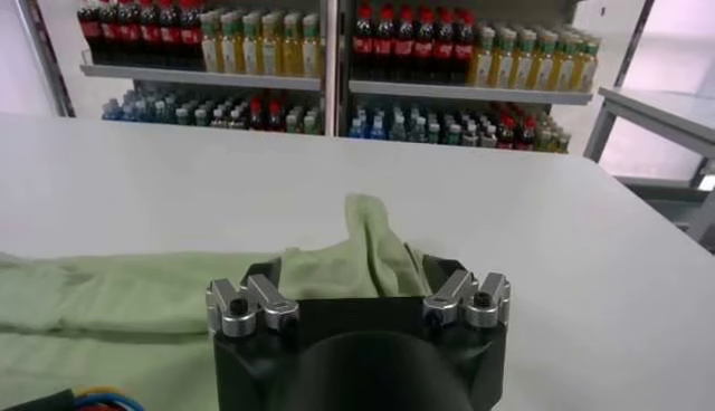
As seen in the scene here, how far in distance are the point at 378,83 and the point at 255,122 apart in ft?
1.622

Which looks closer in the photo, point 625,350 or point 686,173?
point 625,350

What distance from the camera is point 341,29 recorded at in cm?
120.2

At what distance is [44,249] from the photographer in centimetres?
32.6

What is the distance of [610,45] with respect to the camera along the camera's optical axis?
148.9cm

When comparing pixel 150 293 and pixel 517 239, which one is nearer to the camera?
pixel 150 293

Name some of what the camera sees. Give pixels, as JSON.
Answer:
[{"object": "T-shirt", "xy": [369, 239]}]

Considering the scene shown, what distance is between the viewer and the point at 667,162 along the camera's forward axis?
2061 millimetres

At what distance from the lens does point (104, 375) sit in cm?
22.3

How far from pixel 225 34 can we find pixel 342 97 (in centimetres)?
47.1

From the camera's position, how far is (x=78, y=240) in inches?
13.34

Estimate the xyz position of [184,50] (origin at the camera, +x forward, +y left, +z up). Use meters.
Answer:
(1.334, 0.641, 0.577)

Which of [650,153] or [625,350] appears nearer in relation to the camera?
[625,350]

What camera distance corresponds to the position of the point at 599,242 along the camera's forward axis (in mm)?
381

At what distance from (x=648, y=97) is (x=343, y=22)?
947 mm

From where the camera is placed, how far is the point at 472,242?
37.1 cm

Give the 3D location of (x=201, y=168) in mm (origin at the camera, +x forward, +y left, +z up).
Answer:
(486, 211, 55)

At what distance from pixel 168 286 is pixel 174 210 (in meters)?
0.130
